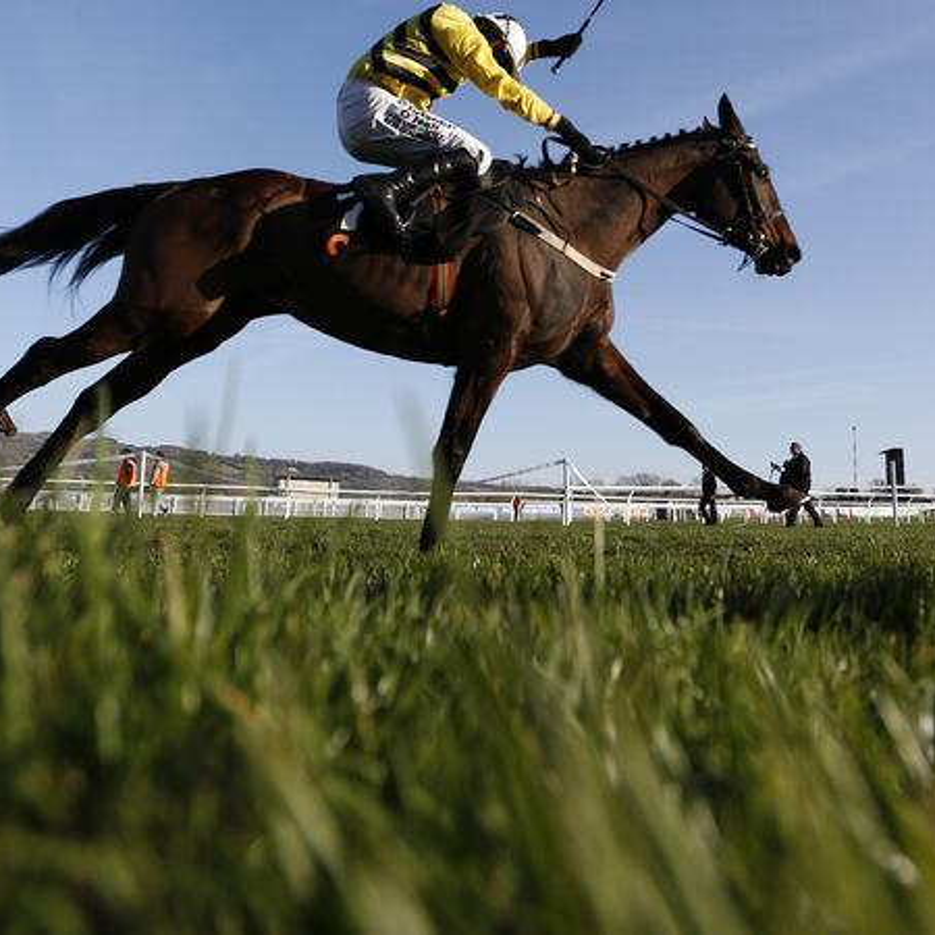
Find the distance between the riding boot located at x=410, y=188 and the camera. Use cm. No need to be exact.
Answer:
433 cm.
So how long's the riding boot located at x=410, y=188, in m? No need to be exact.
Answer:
0.39 m.
